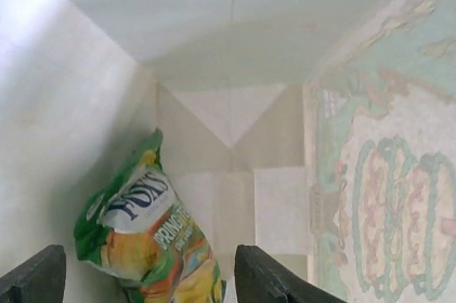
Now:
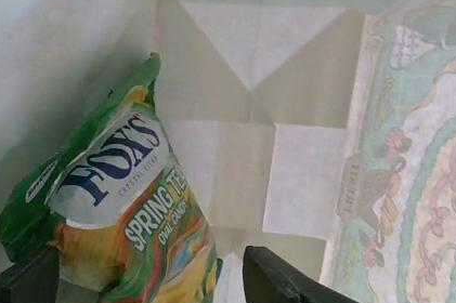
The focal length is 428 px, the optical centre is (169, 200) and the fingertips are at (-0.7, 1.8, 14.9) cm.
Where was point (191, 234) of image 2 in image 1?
[198, 248]
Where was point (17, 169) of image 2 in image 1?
[77, 201]
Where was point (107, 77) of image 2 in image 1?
[127, 145]
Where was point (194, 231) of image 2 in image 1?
[199, 246]
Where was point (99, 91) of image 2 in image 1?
[122, 153]
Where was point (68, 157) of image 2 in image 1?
[109, 194]
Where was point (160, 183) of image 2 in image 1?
[172, 212]
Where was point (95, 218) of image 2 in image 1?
[133, 227]
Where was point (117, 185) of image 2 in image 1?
[143, 211]
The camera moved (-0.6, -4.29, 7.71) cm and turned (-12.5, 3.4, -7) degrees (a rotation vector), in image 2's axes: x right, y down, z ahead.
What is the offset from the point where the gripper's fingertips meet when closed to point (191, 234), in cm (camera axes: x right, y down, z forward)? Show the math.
In image 1: (198, 248)
Lens distortion: small
Without the rotation = (198, 248) rotated by (12.5, -3.4, 7) degrees = (172, 156)
Shift in y = 156 - 234 = -78 px
Pixels from centre = 156 - 200 = -44 px
Depth = (focal length * move down - pixels from centre * move ahead) / shift = (428 * (-4.29) - (-44) * 7.71) / (-78) = (-1836.12 - (-339.24)) / (-78) = -1496.88 / (-78) = 19.2 cm
Right of the camera = (x - centre x) * depth / focal length = (191 - 169) * 19.2 / 428 = 1.0 cm
Down from the camera = (y - centre y) * depth / focal length = (234 - 200) * 19.2 / 428 = 1.5 cm
From the fingertips = (right, down, depth) - fingertips = (1.0, 1.5, 19.2) - (-0.7, 1.8, 14.9) = (1.7, -0.3, 4.3) cm
If I closed now, would that point be between the fingertips? no
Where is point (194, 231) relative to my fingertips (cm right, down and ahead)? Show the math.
In image 1: (199, 246)
Lens distortion: small
Without the rotation = (199, 246) rotated by (12.5, -3.4, 7) degrees = (173, 154)
Shift in y = 154 - 231 = -77 px
Pixels from centre = 154 - 200 = -46 px
Depth = (focal length * move down - pixels from centre * move ahead) / shift = (428 * (-4.29) - (-46) * 7.71) / (-77) = (-1836.12 - (-354.66)) / (-77) = -1481.46 / (-77) = 19.2 cm
Right of the camera = (x - centre x) * depth / focal length = (194 - 169) * 19.2 / 428 = 1.1 cm
Down from the camera = (y - centre y) * depth / focal length = (231 - 200) * 19.2 / 428 = 1.4 cm
From the fingertips = (right, down, depth) - fingertips = (1.1, 1.4, 19.2) - (-0.7, 1.8, 14.9) = (1.8, -0.4, 4.3) cm
If I closed now, would that point be between the fingertips? no
